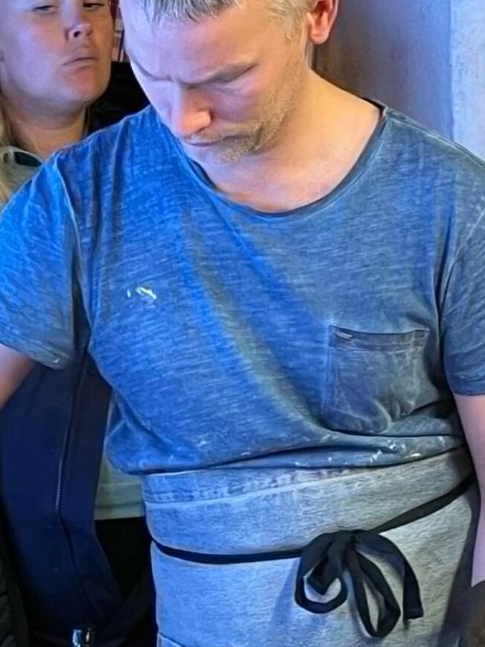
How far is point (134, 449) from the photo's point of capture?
1591 millimetres

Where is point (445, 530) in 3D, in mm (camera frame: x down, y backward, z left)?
(205, -1577, -202)

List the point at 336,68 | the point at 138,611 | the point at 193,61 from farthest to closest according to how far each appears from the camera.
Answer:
the point at 336,68 → the point at 138,611 → the point at 193,61

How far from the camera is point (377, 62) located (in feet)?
8.54

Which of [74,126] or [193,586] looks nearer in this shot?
[193,586]

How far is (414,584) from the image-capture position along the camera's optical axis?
1554mm

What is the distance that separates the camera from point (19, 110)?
2.27 m

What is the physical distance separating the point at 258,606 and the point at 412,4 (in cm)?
122

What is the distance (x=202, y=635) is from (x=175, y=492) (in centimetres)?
16

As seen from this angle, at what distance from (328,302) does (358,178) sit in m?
0.12

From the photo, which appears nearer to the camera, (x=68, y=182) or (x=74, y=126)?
(x=68, y=182)

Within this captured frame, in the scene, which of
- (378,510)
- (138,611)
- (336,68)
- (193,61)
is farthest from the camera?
(336,68)

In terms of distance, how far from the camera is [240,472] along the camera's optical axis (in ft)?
5.05

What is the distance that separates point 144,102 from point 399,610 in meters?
1.17

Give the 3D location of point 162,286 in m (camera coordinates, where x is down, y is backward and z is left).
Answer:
(-0.03, -1.51, 0.07)

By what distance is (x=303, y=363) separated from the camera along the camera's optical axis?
150 cm

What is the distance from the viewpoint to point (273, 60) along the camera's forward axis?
1.36m

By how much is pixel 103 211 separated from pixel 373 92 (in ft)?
3.91

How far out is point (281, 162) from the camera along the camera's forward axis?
4.85 ft

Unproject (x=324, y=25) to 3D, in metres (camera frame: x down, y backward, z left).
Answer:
(-0.26, -1.42, -0.07)

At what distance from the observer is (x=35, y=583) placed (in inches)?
86.2

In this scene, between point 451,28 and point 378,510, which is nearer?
point 378,510

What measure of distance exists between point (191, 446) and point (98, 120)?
0.94 meters
